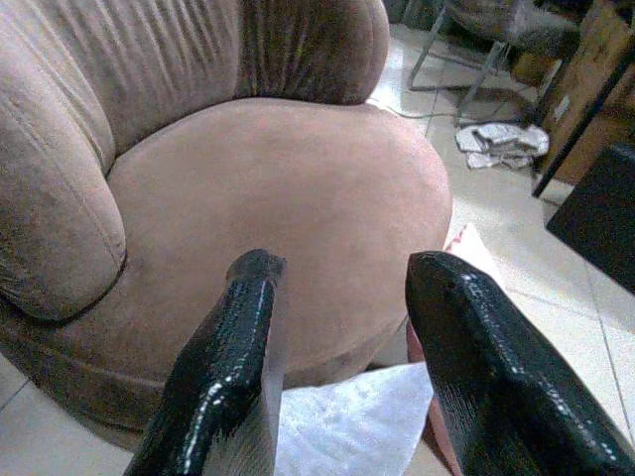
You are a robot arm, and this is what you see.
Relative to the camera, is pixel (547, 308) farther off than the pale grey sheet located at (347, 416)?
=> Yes
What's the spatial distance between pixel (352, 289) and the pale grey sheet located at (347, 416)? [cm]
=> 15.1 cm
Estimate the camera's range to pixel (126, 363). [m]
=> 0.424 m
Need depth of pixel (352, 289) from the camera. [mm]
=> 491 mm
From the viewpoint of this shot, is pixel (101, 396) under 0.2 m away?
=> No
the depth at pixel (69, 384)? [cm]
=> 45.5 cm
